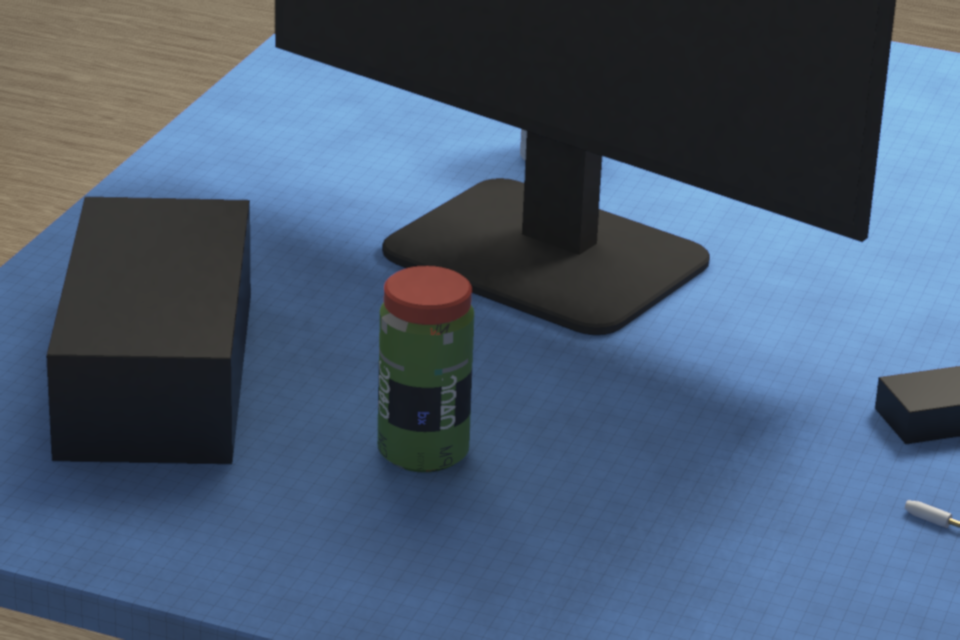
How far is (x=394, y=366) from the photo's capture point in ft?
5.790

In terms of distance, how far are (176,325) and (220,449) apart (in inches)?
3.52

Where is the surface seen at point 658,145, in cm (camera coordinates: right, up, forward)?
(13.3, 13.0, 196.9)

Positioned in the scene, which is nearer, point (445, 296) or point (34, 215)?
point (445, 296)

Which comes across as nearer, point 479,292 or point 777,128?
point 777,128

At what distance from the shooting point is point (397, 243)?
6.809ft

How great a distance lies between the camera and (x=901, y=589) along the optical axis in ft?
5.582

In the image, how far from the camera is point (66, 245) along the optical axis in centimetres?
207.5

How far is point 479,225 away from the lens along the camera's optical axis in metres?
2.107

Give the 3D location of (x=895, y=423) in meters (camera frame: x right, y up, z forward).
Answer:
(0.293, -0.073, 1.867)

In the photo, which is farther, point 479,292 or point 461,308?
point 479,292

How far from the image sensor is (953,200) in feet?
7.215

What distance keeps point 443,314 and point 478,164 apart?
50.2 cm

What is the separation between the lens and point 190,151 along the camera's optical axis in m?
2.230

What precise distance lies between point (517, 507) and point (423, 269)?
0.172m

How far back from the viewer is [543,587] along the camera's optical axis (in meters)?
1.690

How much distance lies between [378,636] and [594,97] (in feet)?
1.724
